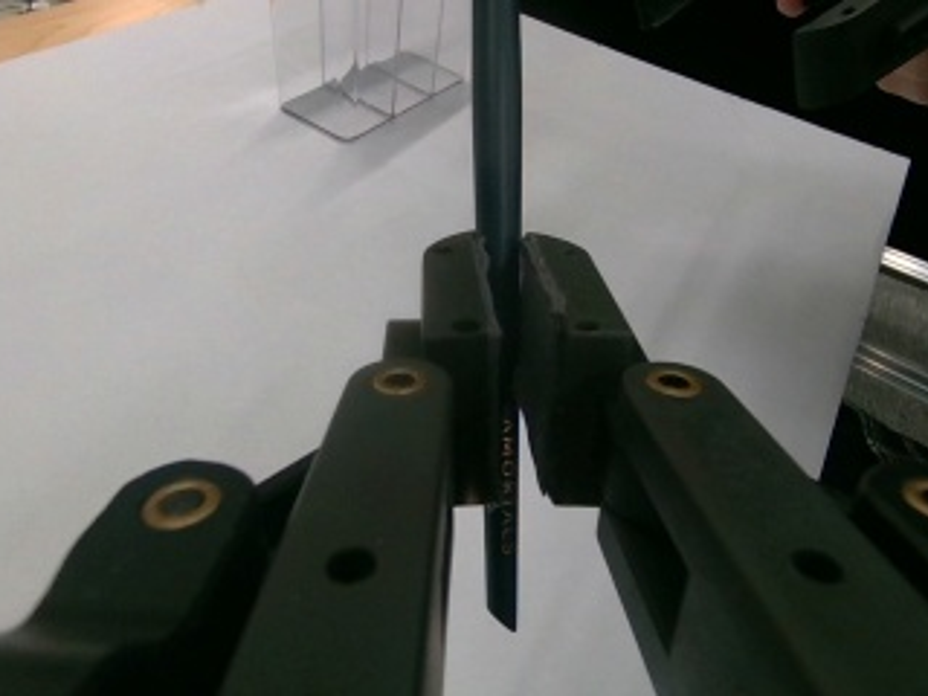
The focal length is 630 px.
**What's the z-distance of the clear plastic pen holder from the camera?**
Looks like 37.3 cm.

